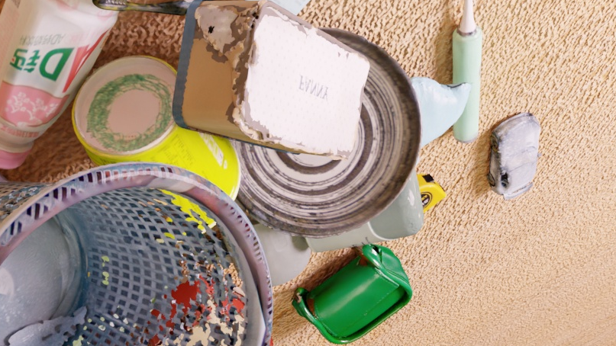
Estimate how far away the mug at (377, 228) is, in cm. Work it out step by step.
Opposite edges: (311, 251), (418, 185)
True size ≈ 12.2 cm
Size in the image = √((418 - 311)² + (251 - 185)²) = 126 px
Focal length ≈ 700 px
Depth = focal length · true size / size in the image = 700 · 12.2 / 126 = 67.8 cm
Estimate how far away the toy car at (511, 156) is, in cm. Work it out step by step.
Opposite edges: (516, 114), (511, 198)
True size ≈ 9.8 cm
Size in the image = √((516 - 511)² + (198 - 114)²) = 84 px
Depth = focal length · true size / size in the image = 700 · 9.8 / 84 = 81.7 cm
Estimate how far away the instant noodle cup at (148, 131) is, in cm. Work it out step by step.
Opposite edges: (71, 115), (238, 158)
True size ≈ 12.7 cm
Size in the image = √((238 - 71)² + (158 - 115)²) = 172 px
Depth = focal length · true size / size in the image = 700 · 12.7 / 172 = 51.7 cm
